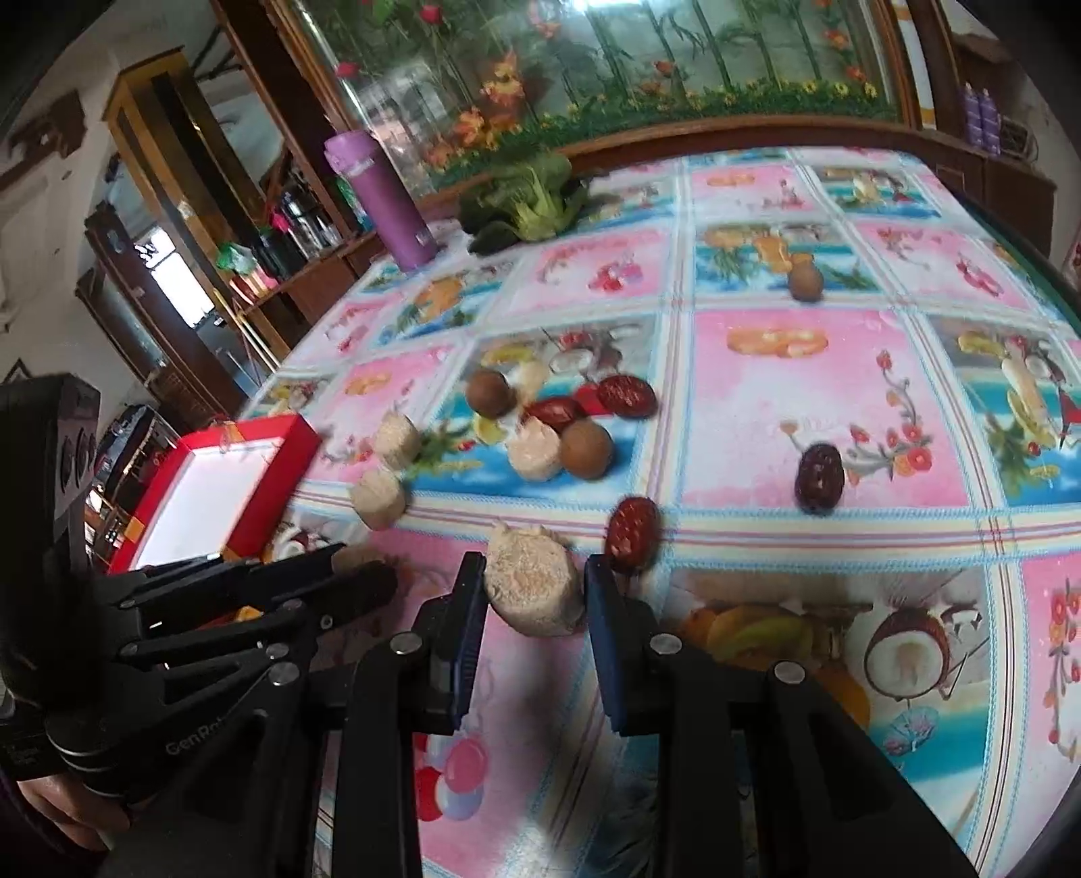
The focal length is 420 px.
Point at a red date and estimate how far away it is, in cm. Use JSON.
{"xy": [632, 537], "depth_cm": 12.9}
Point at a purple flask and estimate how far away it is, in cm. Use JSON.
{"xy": [355, 153], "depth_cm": 37.9}
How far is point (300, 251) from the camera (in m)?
1.448
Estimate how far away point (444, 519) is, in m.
0.185
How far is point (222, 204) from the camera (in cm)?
136.6
